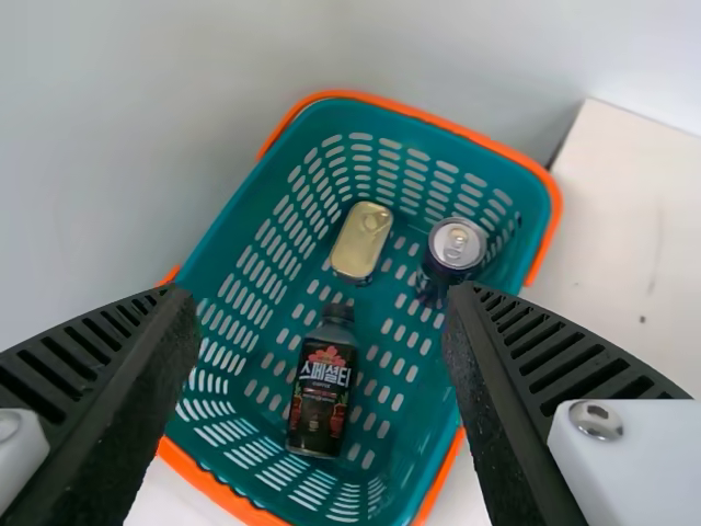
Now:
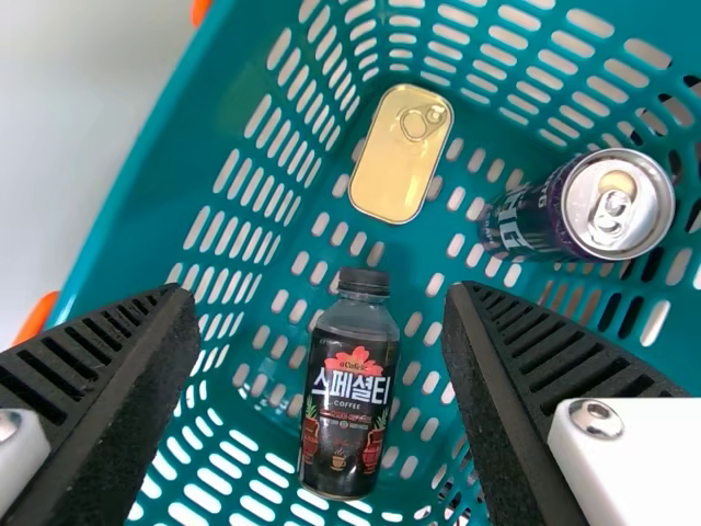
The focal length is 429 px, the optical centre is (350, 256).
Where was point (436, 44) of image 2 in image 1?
[381, 180]
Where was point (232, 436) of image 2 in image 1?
[241, 420]
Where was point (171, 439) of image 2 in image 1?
[205, 402]
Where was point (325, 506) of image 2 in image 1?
[302, 468]
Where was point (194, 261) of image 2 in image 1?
[239, 277]
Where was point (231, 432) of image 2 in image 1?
[241, 418]
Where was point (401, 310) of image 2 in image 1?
[363, 341]
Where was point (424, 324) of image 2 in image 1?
[379, 353]
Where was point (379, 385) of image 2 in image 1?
[343, 372]
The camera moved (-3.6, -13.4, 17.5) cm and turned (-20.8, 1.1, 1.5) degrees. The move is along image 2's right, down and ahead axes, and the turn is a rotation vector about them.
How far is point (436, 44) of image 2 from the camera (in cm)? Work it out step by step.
Match in image 1: (381, 180)
Lens distortion: small
With the camera's turn undone = (381, 180) rotated by (20.8, -1.1, -1.5) degrees = (372, -1)
Shift in x = 372 − 436 = -64 px
Pixels from centre = 372 − 350 = 22 px
Depth = (focal length × move right − pixels from centre × move ahead) / shift = (429 × (-3.6) − 22 × 17.5) / (-64) = (-1544.4 − 385) / (-64) = -1929.4 / (-64) = 30.1 cm
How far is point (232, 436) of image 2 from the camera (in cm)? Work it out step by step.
Match in image 1: (241, 420)
Lens distortion: small
With the camera's turn undone = (241, 420) rotated by (20.8, -1.1, -1.5) degrees = (242, 260)
Shift in y = 260 − 436 = -176 px
Pixels from centre = 260 − 256 = 4 px
Depth = (focal length × move down − pixels from centre × move ahead) / shift = (429 × (-13.4) − 4 × 17.5) / (-176) = (-5748.6 − 70) / (-176) = -5818.6 / (-176) = 33.1 cm
